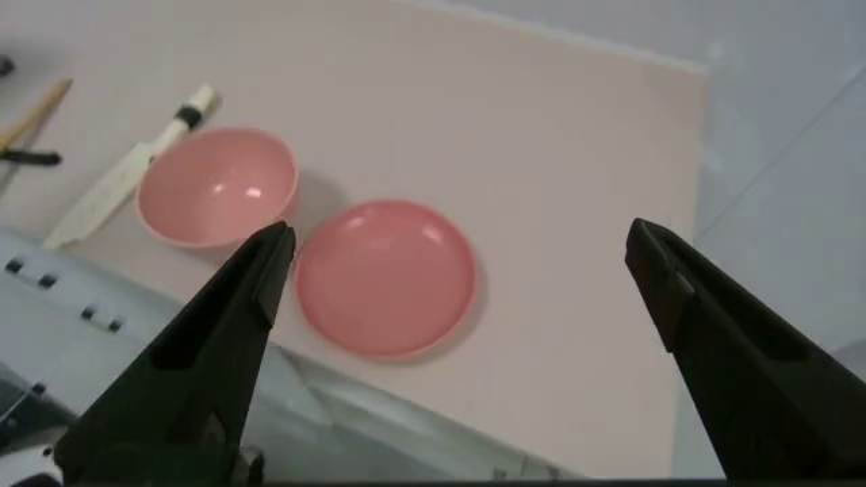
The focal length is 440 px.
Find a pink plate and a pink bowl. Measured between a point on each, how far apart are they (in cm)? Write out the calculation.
Pink plate: pixel (386, 276), depth: about 43.7 cm
Pink bowl: pixel (218, 186), depth: about 47.3 cm
Gap across the image: about 20.8 cm
Depth gap = 47.3 - 43.7 = 3.6 cm
Straight-line distance = sqrt(gap across the image^2 + depth gap^2) = sqrt(20.8^2 + 3.6^2) = 21.1 cm
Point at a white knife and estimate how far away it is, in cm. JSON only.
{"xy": [129, 171], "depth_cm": 50.2}
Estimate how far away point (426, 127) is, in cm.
54.0
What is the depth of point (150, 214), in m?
0.420
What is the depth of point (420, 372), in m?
0.390
